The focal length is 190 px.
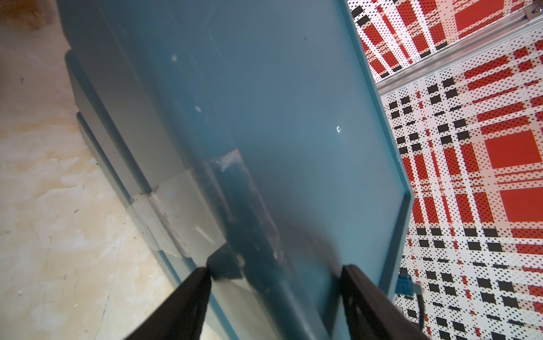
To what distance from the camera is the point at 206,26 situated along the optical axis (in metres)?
0.065

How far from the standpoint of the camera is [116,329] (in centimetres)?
19.2

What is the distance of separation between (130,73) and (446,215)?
2.372 ft

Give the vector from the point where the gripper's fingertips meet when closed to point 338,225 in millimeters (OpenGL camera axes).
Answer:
(38, 20, -13)

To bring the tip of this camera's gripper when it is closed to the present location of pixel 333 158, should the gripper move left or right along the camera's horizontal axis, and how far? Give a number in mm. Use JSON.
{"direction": "right", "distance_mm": 37}

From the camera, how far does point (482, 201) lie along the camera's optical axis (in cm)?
47.7

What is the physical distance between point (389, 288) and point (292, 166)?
0.371ft

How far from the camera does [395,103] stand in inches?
24.69

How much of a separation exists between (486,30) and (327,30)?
0.604m

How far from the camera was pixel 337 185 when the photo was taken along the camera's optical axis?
0.114 meters

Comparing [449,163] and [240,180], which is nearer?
[240,180]

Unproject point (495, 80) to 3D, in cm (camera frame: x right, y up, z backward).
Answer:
(54.9, 20.2, -46.4)

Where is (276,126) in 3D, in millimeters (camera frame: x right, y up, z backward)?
(2, 17, -83)

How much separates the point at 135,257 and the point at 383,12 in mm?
667

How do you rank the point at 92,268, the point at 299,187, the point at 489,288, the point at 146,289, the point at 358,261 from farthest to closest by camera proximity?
the point at 489,288, the point at 146,289, the point at 92,268, the point at 358,261, the point at 299,187

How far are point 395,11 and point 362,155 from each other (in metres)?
0.515

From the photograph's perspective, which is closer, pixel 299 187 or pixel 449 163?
pixel 299 187

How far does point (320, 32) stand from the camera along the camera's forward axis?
129 millimetres

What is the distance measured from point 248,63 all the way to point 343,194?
8.7 cm

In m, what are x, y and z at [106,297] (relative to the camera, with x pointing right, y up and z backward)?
(-0.167, -0.123, -0.191)

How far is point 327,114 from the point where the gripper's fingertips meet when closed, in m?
0.092

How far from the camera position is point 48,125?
18.3 centimetres

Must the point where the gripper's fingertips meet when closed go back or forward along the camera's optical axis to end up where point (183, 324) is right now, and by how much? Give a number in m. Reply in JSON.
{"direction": "back", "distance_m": 0.026}

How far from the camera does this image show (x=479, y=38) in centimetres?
46.2

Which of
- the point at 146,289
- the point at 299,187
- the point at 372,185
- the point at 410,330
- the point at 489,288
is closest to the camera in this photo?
the point at 410,330

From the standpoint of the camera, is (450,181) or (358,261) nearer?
(358,261)

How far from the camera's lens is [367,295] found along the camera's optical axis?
73mm
